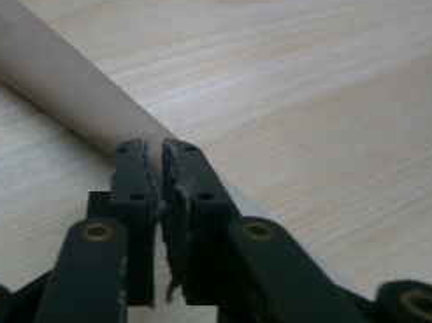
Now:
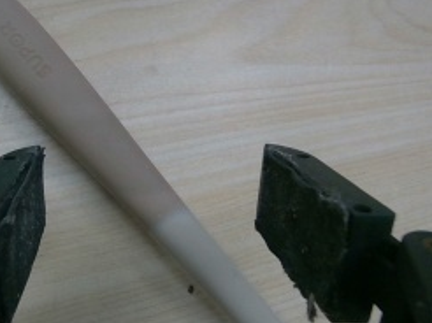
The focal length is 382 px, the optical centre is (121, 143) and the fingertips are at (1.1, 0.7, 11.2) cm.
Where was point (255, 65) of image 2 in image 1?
[231, 7]
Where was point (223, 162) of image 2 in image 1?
[222, 104]
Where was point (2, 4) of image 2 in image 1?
out of view
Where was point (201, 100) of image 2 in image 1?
[185, 46]
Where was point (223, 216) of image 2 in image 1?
[234, 160]
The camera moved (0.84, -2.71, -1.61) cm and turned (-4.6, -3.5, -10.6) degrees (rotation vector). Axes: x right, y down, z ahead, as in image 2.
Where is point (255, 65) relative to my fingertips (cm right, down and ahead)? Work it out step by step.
Same point in image 1: (231, 7)
Lens distortion: small
Corrected for the turn = (231, 7) rotated by (4.6, 3.5, 10.6) degrees = (288, -6)
Parallax in y = -6 - 65 = -71 px
Pixels from centre = -6 - 143 = -149 px
Depth = (focal length · move down - pixels from centre · move ahead) / parallax = (382 · (-2.71) - (-149) · (-1.61)) / (-71) = (-1035.22 - 239.89) / (-71) = -1275.11 / (-71) = 18.0 cm
Right of the camera = (x - centre x) · depth / focal length = (255 - 121) · 18.0 / 382 = 6.3 cm
Down from the camera = (y - centre y) · depth / focal length = (65 - 143) · 18.0 / 382 = -3.7 cm
From the fingertips = (right, down, depth) - fingertips = (6.3, -3.7, 18.0) - (1.1, 0.7, 11.2) = (5.2, -4.4, 6.8) cm
If I closed now, would that point be between the fingertips? no
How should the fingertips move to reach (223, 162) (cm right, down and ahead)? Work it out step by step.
Same point in image 1: (222, 104)
Lens distortion: small
Corrected for the turn = (222, 104) rotated by (4.6, 3.5, 10.6) degrees = (257, 94)
Parallax in y = 94 - 162 = -68 px
Pixels from centre = 94 - 143 = -49 px
Depth = (focal length · move down - pixels from centre · move ahead) / parallax = (382 · (-2.71) - (-49) · (-1.61)) / (-68) = (-1035.22 - 78.89) / (-68) = -1114.11 / (-68) = 16.4 cm
Right of the camera = (x - centre x) · depth / focal length = (223 - 121) · 16.4 / 382 = 4.4 cm
Down from the camera = (y - centre y) · depth / focal length = (162 - 143) · 16.4 / 382 = 0.8 cm
From the fingertips = (right, down, depth) - fingertips = (4.4, 0.8, 16.4) - (1.1, 0.7, 11.2) = (3.3, 0.1, 5.2) cm
If I closed now, would that point be between the fingertips? no
